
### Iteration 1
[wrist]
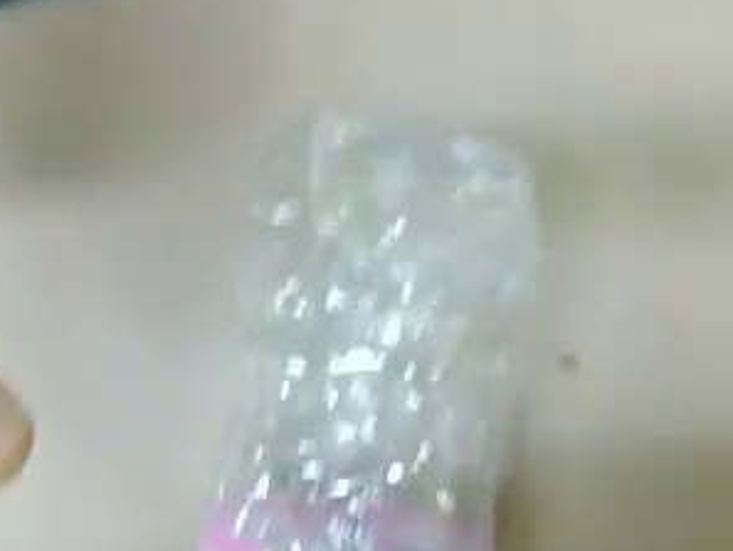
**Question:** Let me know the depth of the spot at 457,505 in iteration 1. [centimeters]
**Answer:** 14.1cm


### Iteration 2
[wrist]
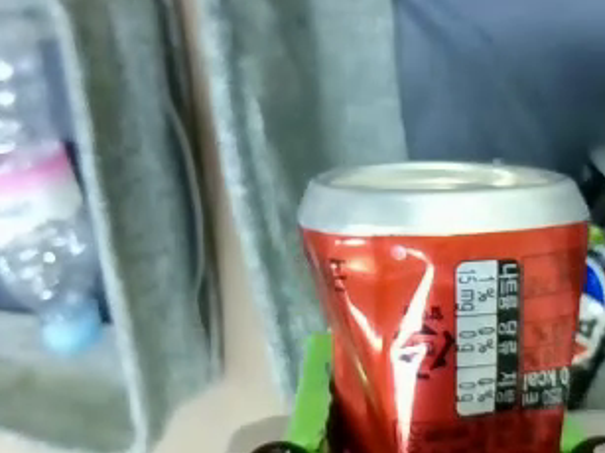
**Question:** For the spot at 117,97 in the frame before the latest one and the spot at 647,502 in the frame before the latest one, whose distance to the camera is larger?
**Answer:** The spot at 117,97 in the frame before the latest one

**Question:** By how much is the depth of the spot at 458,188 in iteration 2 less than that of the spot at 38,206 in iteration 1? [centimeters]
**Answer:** 10.1cm

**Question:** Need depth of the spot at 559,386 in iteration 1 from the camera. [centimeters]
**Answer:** 17.7cm

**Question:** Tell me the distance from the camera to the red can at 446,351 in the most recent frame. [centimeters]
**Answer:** 10.5cm

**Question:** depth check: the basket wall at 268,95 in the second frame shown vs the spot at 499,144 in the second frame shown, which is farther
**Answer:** The spot at 499,144 in the second frame shown

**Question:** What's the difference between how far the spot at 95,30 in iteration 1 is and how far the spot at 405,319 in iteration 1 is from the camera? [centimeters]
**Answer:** 6.5cm

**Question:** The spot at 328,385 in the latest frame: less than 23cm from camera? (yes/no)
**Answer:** Yes

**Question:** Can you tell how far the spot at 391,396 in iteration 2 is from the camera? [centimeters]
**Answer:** 10.8cm

